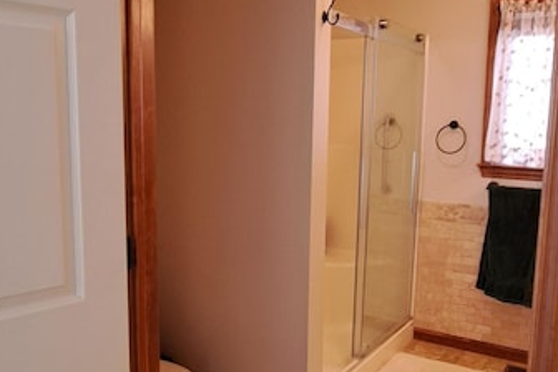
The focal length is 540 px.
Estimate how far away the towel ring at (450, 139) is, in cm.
345.7
